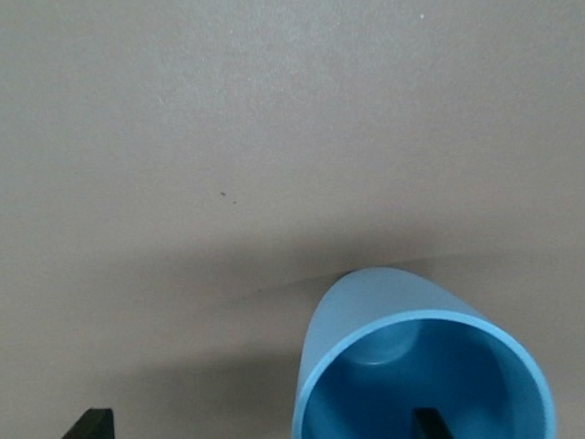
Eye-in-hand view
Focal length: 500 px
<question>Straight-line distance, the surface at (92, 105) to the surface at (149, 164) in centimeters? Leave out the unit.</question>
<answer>3.6</answer>
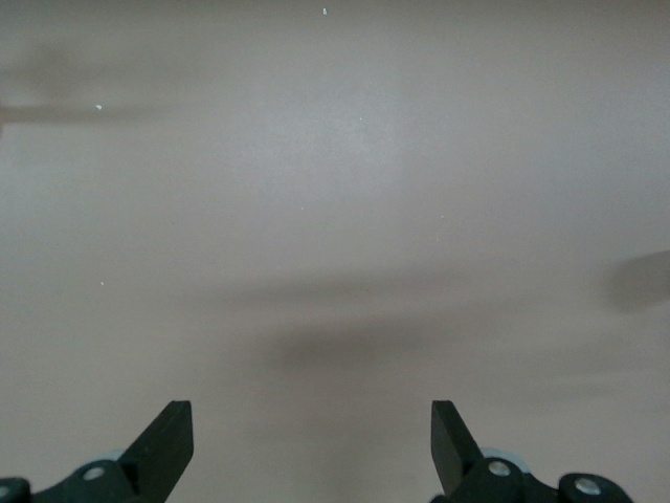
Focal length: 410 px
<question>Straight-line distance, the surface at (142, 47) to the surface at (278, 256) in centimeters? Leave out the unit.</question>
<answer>32.9</answer>
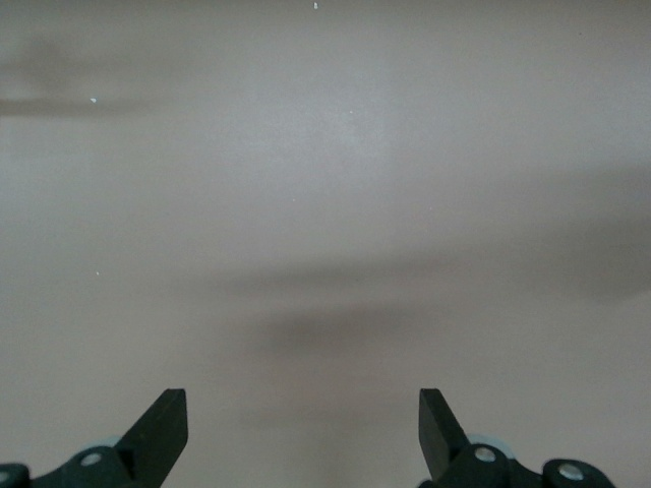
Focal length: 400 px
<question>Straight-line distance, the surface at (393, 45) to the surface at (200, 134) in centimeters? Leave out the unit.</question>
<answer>28.7</answer>
